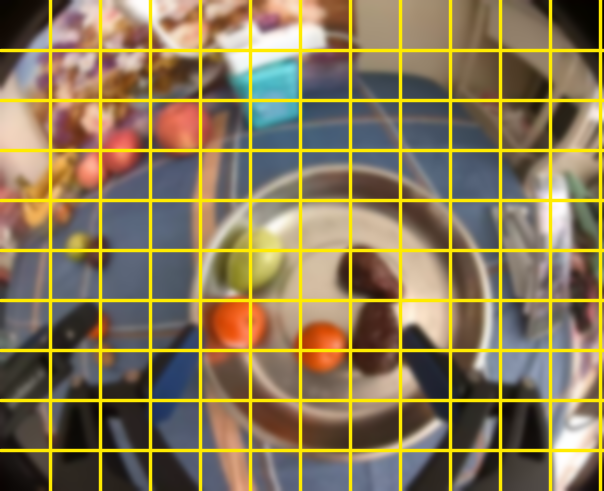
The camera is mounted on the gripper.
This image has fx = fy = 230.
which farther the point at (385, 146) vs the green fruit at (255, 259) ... point at (385, 146)
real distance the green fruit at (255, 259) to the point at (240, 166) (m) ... 0.123
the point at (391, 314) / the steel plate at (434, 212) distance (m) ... 0.094
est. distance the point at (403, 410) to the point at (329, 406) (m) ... 0.057
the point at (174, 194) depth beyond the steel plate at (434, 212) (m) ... 0.059
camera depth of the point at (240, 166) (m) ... 0.228
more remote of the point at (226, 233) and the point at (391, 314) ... point at (226, 233)
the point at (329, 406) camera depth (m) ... 0.147
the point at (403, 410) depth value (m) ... 0.132
